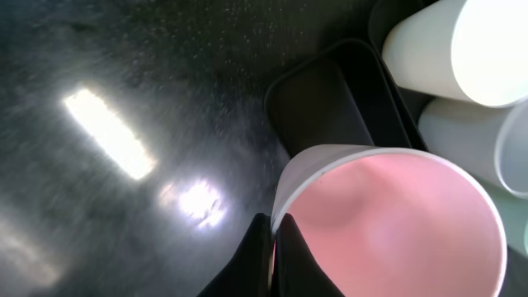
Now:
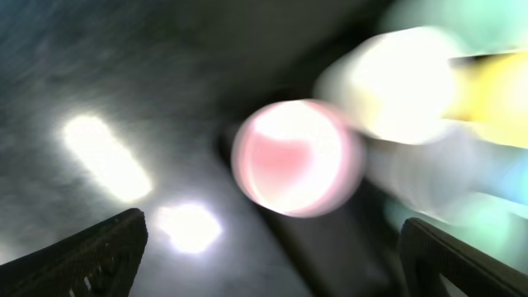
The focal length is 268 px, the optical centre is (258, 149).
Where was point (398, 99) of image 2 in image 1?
[510, 65]
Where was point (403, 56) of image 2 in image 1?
out of view
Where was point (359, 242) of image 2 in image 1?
hidden
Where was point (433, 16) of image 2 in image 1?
out of view
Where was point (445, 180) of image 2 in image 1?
out of view
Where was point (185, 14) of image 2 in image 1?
out of view
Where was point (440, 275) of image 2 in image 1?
on the gripper
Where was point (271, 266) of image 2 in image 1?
hidden
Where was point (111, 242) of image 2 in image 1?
on the gripper
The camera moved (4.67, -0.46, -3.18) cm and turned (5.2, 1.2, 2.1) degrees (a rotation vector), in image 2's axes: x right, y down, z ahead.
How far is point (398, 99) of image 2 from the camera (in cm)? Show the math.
In image 1: (510, 65)
Lens distortion: small
Corrected for the turn = (510, 65) rotated by (-5.2, -1.2, -2.1) degrees = (491, 84)
Disparity in x = 491 - 398 = 93 px
Pixels from centre = 491 - 258 = 233 px
Depth = (focal length · move right - pixels from centre · move ahead) / disparity = (268 · 4.67 - 233 · (-3.18)) / 93 = (1251.56 - (-740.94)) / 93 = 1992.5 / 93 = 21.4 cm
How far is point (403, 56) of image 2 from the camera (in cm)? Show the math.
In image 1: out of view, so can't triangulate
Depth by eye ≈ 20.3 cm
